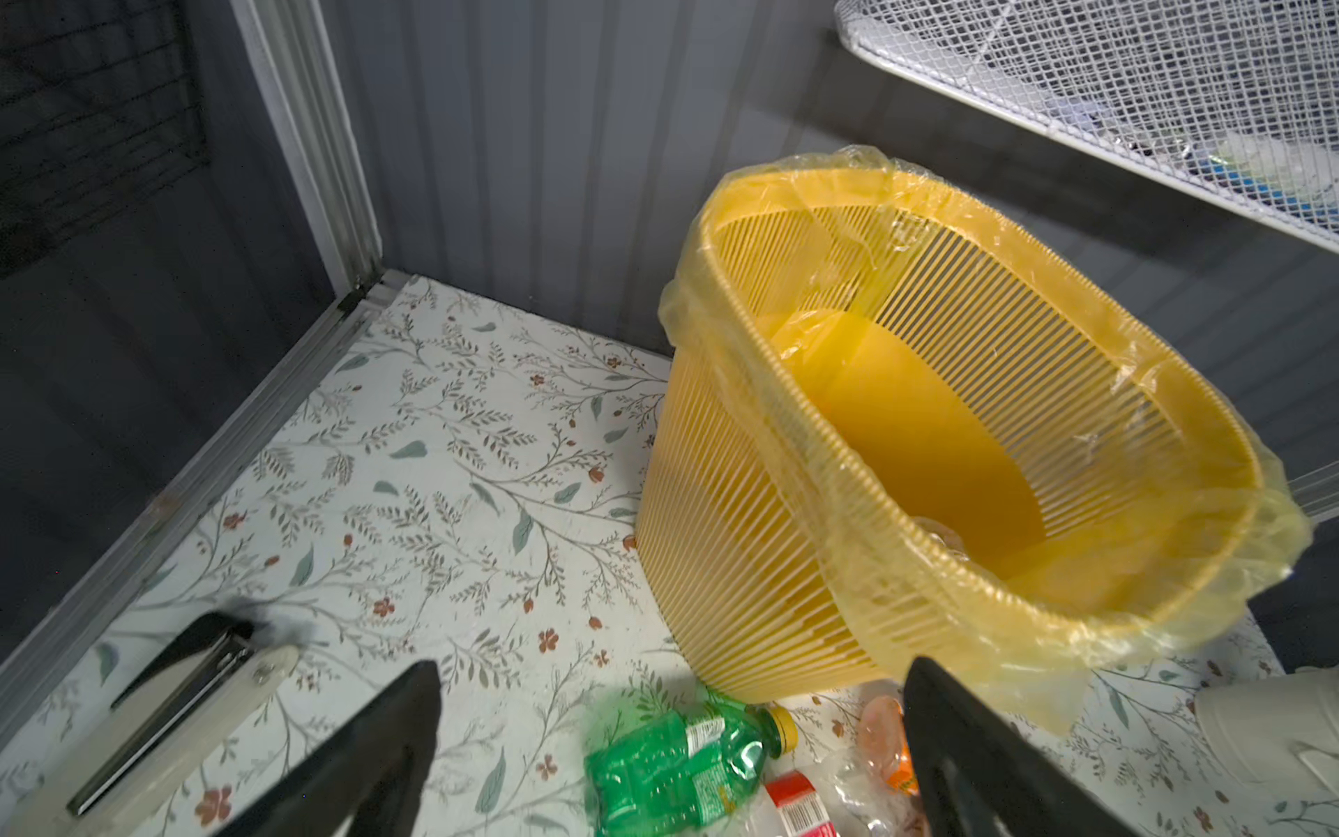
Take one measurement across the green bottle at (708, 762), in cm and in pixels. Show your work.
Physical span ≈ 15.6 cm
Opposite edges: (590, 793), (796, 741)
Span in the image = √((796 − 590)² + (793 − 741)²) = 212 px
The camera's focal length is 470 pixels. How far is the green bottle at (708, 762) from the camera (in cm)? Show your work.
Depth = focal length × physical span / span in the image = 470 × 15.6 / 212 = 34.6 cm
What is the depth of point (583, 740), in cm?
34.8
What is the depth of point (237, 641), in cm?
31.2
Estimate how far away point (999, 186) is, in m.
0.411
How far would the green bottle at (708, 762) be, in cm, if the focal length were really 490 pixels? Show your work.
Depth = focal length × physical span / span in the image = 490 × 15.6 / 212 = 36.1 cm
